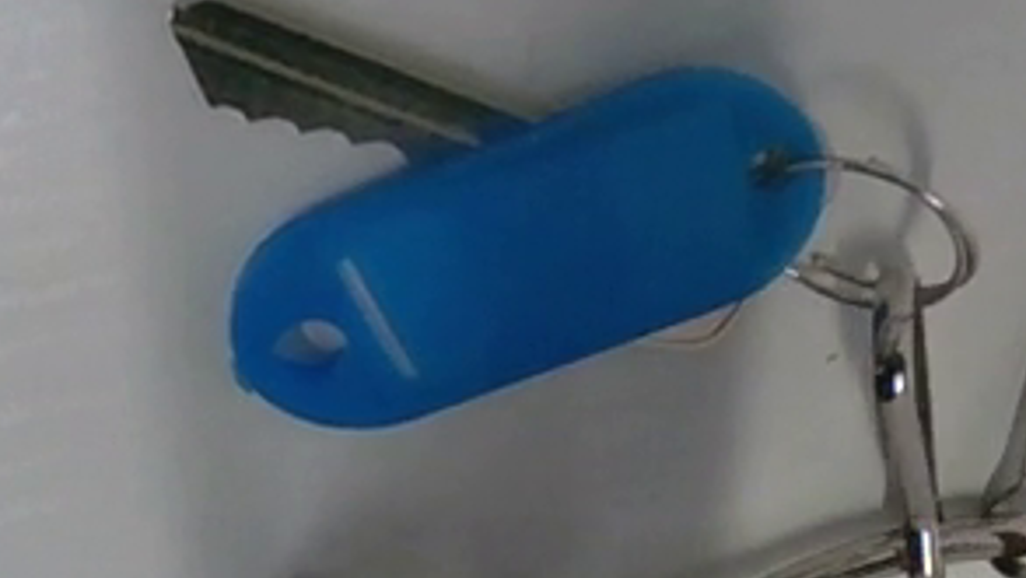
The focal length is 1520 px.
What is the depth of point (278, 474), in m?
0.137
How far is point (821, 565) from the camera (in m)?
0.153
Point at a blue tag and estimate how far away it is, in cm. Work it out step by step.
Pixel: (541, 246)
Edge pixels: (236, 360), (813, 144)
Span in the image = sqrt((813 - 236)^2 + (360 - 144)^2) = 616 px
Physical span: about 4.9 cm
Distance from the camera = focal length * physical span / span in the image = 1520 * 4.9 / 616 = 12.1 cm
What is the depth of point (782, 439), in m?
0.142
